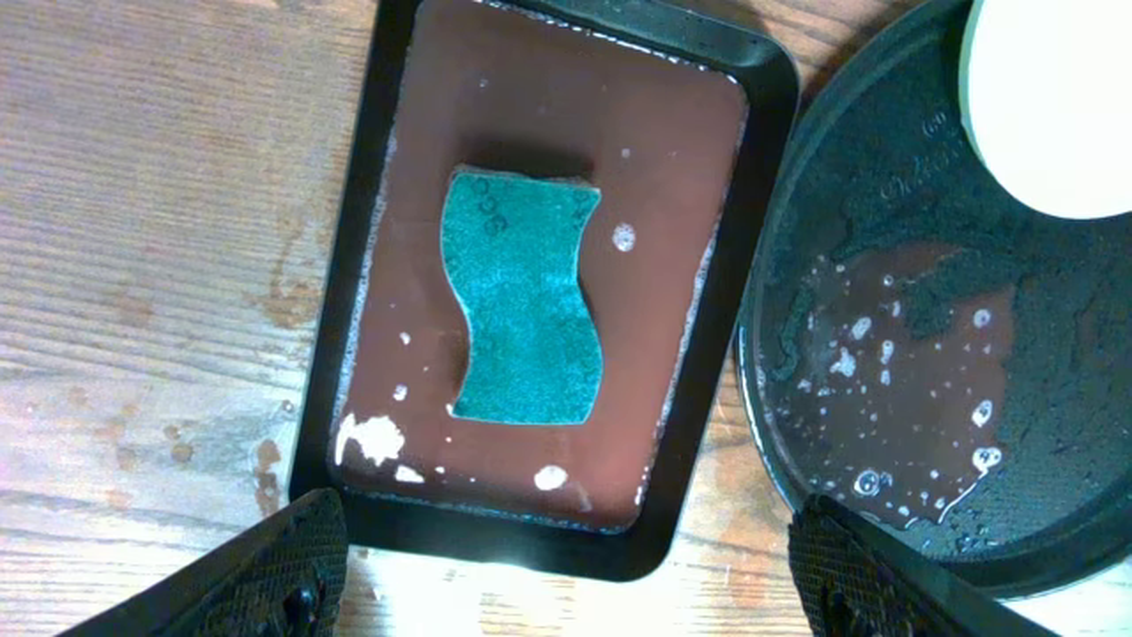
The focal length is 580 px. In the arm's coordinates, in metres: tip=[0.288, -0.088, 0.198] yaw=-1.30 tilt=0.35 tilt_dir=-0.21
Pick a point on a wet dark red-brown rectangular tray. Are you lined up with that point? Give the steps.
Wet dark red-brown rectangular tray: at (688, 177)
Where the gripper would land: (503, 337)
Gap right in the image ~ 0.097 m
Gap up in the image ~ 0.078 m
Image right, in the arm's axes = (cos(yaw), sin(yaw)) = (cos(-1.30), sin(-1.30)) = (0.267, -0.964)
Image up, in the arm's axes = (-sin(yaw), cos(yaw)) = (0.964, 0.267)
Move = gap right * image right + gap up * image up = 0.097 * (0.267, -0.964) + 0.078 * (0.964, 0.267) = (0.101, -0.073) m
Target = tip + move = (0.288, -0.088) + (0.101, -0.073) = (0.389, -0.161) m
Length of the move = sqrt(0.101**2 + (-0.073)**2) = 0.125 m
Lined up (within 0.02 m)? 0.125 >= 0.02, so no
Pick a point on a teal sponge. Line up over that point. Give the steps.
Teal sponge: at (522, 291)
Where the gripper would land: (503, 337)
Gap right in the image ~ 0.009 m
Gap up in the image ~ 0.022 m
Image right, in the arm's axes = (cos(yaw), sin(yaw)) = (cos(-1.30), sin(-1.30)) = (0.267, -0.964)
Image up, in the arm's axes = (-sin(yaw), cos(yaw)) = (0.964, 0.267)
Move = gap right * image right + gap up * image up = 0.009 * (0.267, -0.964) + 0.022 * (0.964, 0.267) = (0.024, -0.003) m
Target = tip + move = (0.288, -0.088) + (0.024, -0.003) = (0.312, -0.091) m
Length of the move = sqrt(0.024**2 + (-0.003)**2) = 0.024 m
Lined up before moving (within 0.02 m)? 0.024 >= 0.02, so no
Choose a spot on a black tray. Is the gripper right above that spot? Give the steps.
Black tray: at (764, 110)
Where the gripper would land: (503, 337)
Gap right in the image ~ 0.133 m
Gap up in the image ~ 0.112 m
Image right, in the arm's axes = (cos(yaw), sin(yaw)) = (cos(-1.30), sin(-1.30)) = (0.267, -0.964)
Image up, in the arm's axes = (-sin(yaw), cos(yaw)) = (0.964, 0.267)
Move = gap right * image right + gap up * image up = 0.133 * (0.267, -0.964) + 0.112 * (0.964, 0.267) = (0.143, -0.098) m
Target = tip + move = (0.288, -0.088) + (0.143, -0.098) = (0.431, -0.186) m
Length of the move = sqrt(0.143**2 + (-0.098)**2) = 0.173 m
Lined up (within 0.02 m)? 0.173 >= 0.02, so no
